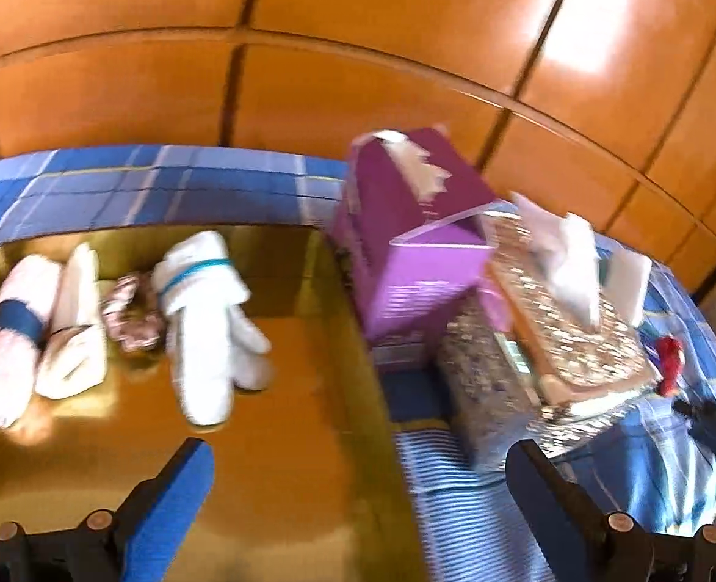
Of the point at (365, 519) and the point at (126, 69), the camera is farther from the point at (126, 69).
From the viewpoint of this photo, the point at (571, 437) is 0.191 m away.
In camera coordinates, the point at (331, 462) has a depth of 0.208 m.
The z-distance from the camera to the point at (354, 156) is 0.220 m.
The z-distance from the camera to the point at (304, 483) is 0.194 m.
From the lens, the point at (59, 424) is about 0.169 m away.
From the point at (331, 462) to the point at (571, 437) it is 0.150 m.
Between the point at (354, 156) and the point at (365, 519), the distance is 0.216 m.
